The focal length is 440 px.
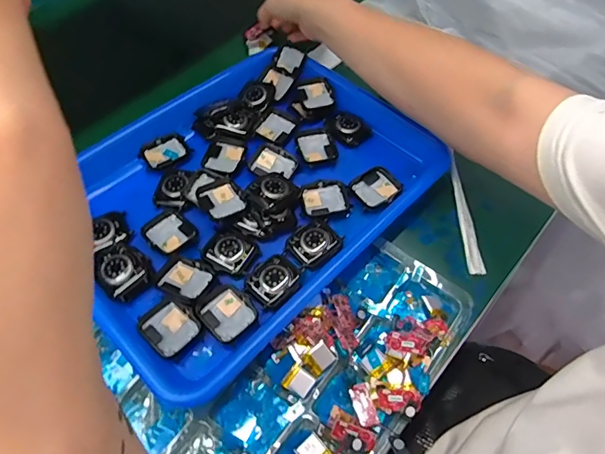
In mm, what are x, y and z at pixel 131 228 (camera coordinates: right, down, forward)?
(-146, 1, 378)

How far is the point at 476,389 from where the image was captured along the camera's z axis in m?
0.46

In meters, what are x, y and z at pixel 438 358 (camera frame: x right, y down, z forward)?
(0.103, 0.100, 0.339)

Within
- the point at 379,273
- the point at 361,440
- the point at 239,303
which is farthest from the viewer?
the point at 379,273

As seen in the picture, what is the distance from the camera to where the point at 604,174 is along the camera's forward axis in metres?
0.26

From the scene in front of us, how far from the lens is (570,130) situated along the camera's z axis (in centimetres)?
26.6

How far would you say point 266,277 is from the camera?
1.157 ft

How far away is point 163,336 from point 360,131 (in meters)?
0.26

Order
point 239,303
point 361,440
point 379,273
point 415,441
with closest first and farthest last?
point 361,440
point 239,303
point 379,273
point 415,441

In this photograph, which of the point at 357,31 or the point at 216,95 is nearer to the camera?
the point at 357,31

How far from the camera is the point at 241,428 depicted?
315 millimetres

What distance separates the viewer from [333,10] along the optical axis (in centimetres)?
42.5

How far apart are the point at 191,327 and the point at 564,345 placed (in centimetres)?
67.4

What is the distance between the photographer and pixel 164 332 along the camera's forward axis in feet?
1.09

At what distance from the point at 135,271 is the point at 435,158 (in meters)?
0.29

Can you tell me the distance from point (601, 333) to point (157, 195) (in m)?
0.64

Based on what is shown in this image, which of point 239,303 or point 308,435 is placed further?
point 239,303

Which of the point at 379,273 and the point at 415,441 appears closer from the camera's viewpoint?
the point at 379,273

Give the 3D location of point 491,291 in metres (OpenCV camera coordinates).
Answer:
(0.157, 0.054, 0.370)

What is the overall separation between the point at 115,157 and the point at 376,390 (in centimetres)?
30.7

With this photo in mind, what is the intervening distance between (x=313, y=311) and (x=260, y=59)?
0.946 ft

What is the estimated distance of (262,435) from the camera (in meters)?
0.31

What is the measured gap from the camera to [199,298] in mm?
340
